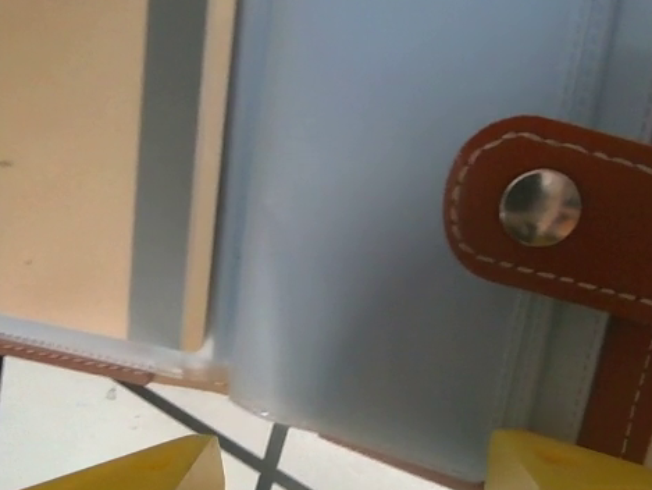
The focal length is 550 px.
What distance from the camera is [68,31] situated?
113 millimetres

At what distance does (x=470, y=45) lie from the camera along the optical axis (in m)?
0.087

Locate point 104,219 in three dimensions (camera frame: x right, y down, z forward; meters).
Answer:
(-0.047, -0.005, 0.117)

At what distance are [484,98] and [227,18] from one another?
5.3 centimetres

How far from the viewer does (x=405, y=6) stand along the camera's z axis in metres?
0.090

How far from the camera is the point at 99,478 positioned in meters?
0.074

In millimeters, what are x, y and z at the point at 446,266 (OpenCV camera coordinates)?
(20, 4, 92)

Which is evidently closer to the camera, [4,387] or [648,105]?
[648,105]

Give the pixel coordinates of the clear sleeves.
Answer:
(398,155)

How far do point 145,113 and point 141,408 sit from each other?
3.09 inches

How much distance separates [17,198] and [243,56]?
58 mm

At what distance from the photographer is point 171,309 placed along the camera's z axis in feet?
0.384

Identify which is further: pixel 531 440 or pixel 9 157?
pixel 9 157

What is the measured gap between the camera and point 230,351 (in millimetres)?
117

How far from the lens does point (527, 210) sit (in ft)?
0.235

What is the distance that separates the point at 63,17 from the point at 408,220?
0.082m

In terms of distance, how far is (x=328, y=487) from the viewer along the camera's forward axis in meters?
0.121

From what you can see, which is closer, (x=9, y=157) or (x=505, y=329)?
(x=505, y=329)
